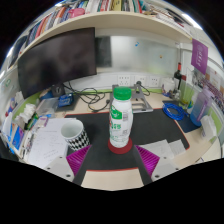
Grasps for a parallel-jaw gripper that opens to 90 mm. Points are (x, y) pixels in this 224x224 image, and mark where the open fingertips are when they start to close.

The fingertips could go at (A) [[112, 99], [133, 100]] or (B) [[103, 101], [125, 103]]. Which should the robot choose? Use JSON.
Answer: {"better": "A", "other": "finger_hits_object"}

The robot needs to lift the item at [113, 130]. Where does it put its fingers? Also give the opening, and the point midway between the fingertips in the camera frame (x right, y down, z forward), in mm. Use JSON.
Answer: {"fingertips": [[108, 104], [134, 100]], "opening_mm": 65, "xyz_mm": [22, -22, 204]}

